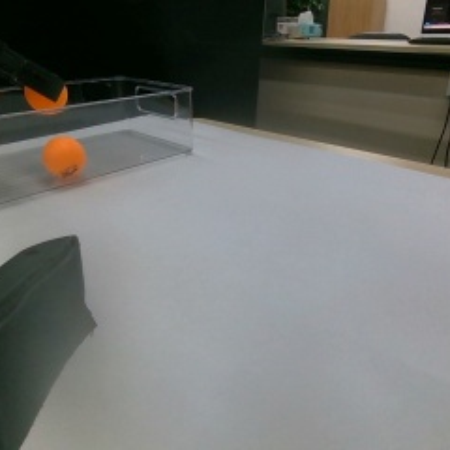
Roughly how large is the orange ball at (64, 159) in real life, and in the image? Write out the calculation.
Actual size ≈ 3.9 cm
Opposite edges: (64, 135), (64, 177)
Size in pixels = 177 - 135 = 42 px
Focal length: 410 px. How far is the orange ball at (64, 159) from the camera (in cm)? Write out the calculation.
Distance from the camera = focal length × actual size / size in pixels = 410 × 3.9 / 42 = 38.1 cm
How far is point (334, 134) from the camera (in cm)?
169.2
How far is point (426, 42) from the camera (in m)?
1.43
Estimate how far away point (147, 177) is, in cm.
42.2
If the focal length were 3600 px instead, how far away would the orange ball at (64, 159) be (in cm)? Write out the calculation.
Distance from the camera = focal length × actual size / size in pixels = 3600 × 3.9 / 42 = 334.3 cm
